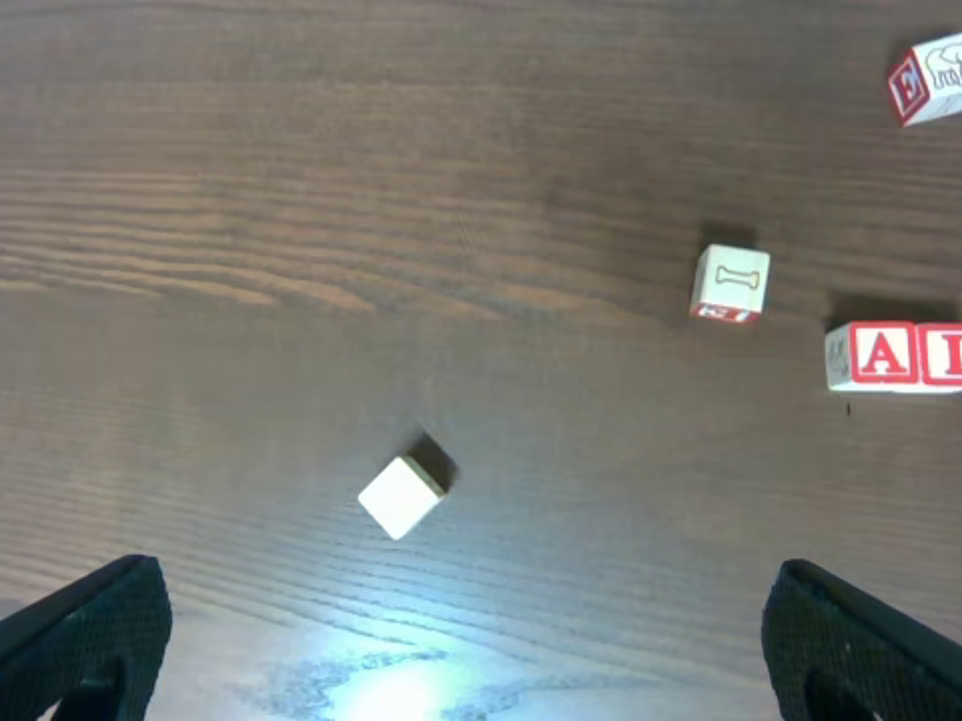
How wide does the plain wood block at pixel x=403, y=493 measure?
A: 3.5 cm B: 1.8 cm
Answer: A
